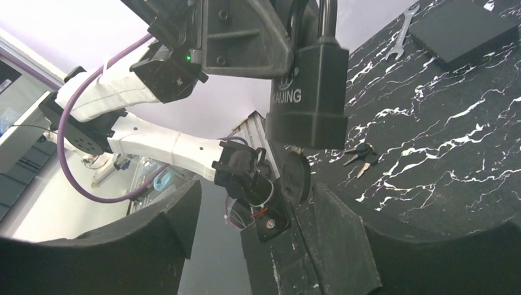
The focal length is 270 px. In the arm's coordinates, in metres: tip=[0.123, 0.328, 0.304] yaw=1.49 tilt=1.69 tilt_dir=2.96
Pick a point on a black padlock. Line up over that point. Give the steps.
Black padlock: pixel (306, 120)
Going straight down, the gripper lands: below the picture
Error right in the picture ≈ 0.047 m
Error up in the picture ≈ 0.002 m
Picture right, in the arm's axes = (cos(yaw), sin(yaw)) = (cos(1.49), sin(1.49)) = (0.081, 0.997)
Picture up, in the arm's axes = (-sin(yaw), cos(yaw)) = (-0.997, 0.081)
Move = error right × picture right + error up × picture up = 0.047 × (0.081, 0.997) + 0.002 × (-0.997, 0.081) = (0.002, 0.047) m
Target = tip + move = (0.123, 0.328) + (0.002, 0.047) = (0.125, 0.375) m
Distance to move = √(0.002² + 0.047²) = 0.047 m
Lined up to begin with (within 0.02 m)? 0.047 ≥ 0.02, so no
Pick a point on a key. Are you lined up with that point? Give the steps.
Key: pixel (372, 158)
Going straight down, the gripper lands: below the picture
Error right in the picture ≈ 0.045 m
Error up in the picture ≈ 0.230 m
Picture right, in the arm's axes = (cos(yaw), sin(yaw)) = (cos(1.49), sin(1.49)) = (0.081, 0.997)
Picture up, in the arm's axes = (-sin(yaw), cos(yaw)) = (-0.997, 0.081)
Move = error right × picture right + error up × picture up = 0.045 × (0.081, 0.997) + 0.230 × (-0.997, 0.081) = (-0.226, 0.063) m
Target = tip + move = (0.123, 0.328) + (-0.226, 0.063) = (-0.103, 0.391) m
Distance to move = √((-0.226)² + 0.063²) = 0.235 m
Lined up (within 0.02 m)? 0.235 ≥ 0.02, so no
